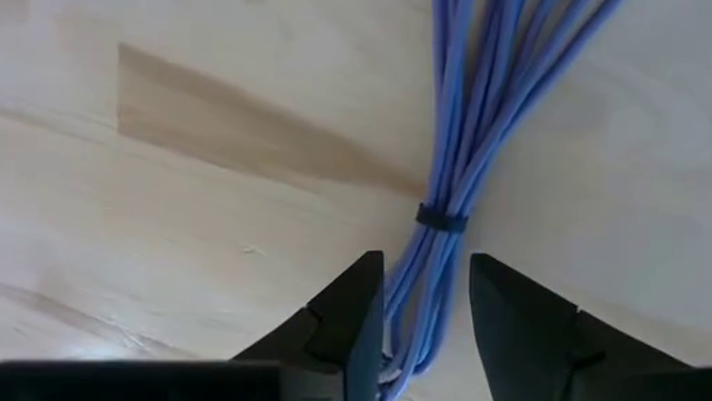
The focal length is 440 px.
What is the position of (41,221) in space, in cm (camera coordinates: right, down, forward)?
(-12.8, 0.8, 19.0)

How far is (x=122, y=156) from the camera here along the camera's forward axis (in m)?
0.169

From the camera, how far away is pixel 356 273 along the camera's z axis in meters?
0.093

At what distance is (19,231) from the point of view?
19.5 cm

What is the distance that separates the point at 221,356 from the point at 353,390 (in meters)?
0.131

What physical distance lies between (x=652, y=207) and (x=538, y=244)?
0.033m

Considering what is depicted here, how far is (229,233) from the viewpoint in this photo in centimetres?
16.4

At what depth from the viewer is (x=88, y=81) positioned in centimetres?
16.4

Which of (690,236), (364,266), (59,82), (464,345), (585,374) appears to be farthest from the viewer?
(59,82)

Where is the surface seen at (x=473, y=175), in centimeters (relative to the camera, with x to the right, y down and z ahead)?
(3.3, -0.7, 12.3)

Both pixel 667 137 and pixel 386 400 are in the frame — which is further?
pixel 386 400

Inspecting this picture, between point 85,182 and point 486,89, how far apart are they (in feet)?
0.501

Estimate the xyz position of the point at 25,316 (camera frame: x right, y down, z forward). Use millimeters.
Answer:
(-148, 53, 209)

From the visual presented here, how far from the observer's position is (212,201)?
6.38 inches

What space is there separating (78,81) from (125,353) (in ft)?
0.371

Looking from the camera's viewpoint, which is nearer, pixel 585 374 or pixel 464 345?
pixel 585 374

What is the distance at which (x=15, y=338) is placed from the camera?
0.215 m

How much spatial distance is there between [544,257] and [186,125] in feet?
0.414

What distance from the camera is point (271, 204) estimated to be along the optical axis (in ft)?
0.509

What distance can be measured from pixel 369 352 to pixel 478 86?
0.077 m

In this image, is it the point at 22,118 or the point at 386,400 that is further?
the point at 22,118

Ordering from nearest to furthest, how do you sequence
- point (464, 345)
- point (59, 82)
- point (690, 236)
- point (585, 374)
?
point (585, 374) → point (690, 236) → point (464, 345) → point (59, 82)

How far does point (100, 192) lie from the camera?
17.6 centimetres
